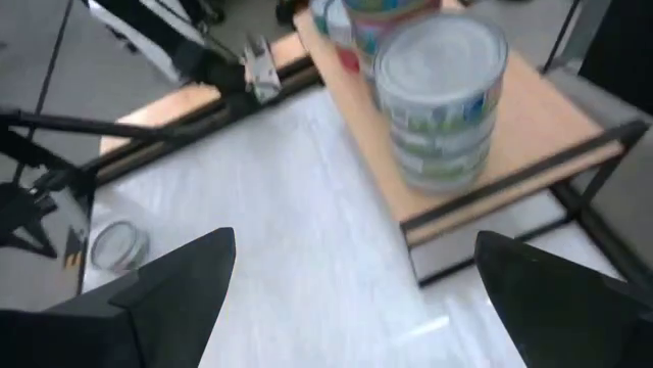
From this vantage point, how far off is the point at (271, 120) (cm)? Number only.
62.8

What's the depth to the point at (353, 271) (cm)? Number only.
44.3

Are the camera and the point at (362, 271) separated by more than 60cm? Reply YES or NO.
NO.

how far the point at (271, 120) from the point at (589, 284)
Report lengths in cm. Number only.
60.0

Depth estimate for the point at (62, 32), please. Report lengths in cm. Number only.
326.5

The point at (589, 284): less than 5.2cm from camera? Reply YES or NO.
NO.

